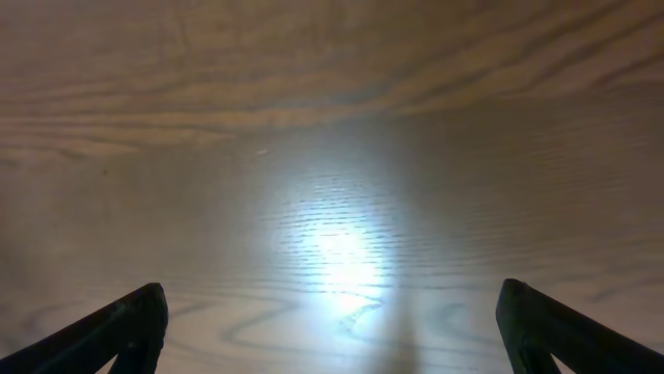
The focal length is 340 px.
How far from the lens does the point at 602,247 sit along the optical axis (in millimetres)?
271

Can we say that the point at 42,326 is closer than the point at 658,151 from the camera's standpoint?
No

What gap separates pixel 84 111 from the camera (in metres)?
0.339

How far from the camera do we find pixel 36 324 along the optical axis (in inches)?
17.96

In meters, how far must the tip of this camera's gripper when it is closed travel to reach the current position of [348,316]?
0.268

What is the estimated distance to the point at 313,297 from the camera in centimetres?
34.5

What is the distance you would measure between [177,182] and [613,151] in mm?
378

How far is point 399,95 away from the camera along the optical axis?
0.270 m

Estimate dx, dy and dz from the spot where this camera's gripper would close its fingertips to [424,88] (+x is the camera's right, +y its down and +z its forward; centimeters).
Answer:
(7.6, -11.1, 17.0)

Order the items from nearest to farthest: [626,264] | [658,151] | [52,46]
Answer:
[658,151] → [626,264] → [52,46]

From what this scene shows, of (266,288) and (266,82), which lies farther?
(266,288)

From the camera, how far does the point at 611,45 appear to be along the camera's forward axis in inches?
9.10

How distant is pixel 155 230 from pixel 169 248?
0.026m

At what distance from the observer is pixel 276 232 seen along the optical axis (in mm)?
332

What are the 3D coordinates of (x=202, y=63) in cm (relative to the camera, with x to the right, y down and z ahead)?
(-11.2, -10.8, 29.8)

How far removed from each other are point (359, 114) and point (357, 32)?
6.4 centimetres

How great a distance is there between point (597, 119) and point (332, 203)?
8.46 inches

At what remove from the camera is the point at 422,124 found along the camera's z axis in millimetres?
273

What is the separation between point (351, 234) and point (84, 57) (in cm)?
30.7

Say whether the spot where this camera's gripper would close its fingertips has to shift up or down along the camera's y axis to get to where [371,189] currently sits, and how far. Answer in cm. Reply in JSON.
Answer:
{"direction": "up", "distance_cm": 3.1}

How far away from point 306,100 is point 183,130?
0.416 feet

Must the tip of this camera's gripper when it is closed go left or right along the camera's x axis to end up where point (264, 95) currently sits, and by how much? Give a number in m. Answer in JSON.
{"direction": "left", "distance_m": 0.057}

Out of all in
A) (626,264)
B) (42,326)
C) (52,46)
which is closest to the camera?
(626,264)

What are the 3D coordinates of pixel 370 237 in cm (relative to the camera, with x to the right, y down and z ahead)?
(3.9, 4.8, 31.2)

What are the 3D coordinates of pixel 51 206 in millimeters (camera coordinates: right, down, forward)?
(-323, 24, 387)

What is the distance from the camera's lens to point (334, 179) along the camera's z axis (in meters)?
0.303
